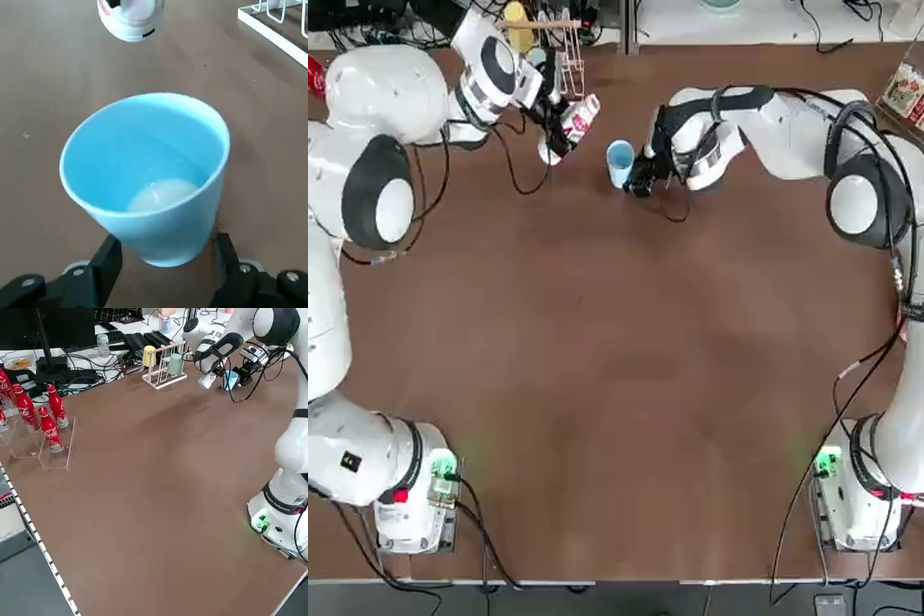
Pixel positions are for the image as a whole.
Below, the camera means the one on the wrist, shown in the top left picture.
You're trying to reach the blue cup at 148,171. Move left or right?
left
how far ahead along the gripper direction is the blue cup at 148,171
0.6 inches
